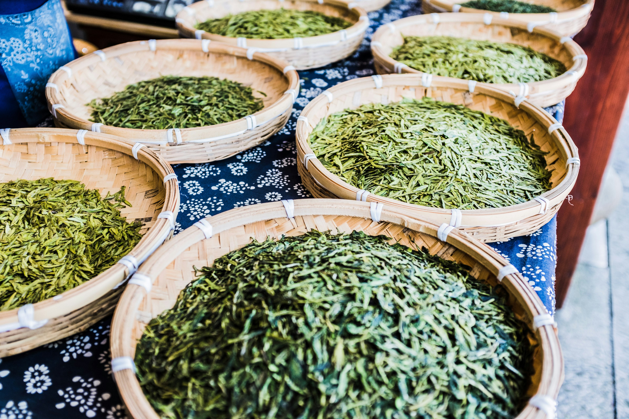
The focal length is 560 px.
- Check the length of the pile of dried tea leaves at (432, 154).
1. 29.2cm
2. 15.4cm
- 1. 29.2cm
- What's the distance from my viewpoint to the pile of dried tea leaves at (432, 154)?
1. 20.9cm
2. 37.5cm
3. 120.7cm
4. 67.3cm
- 4. 67.3cm
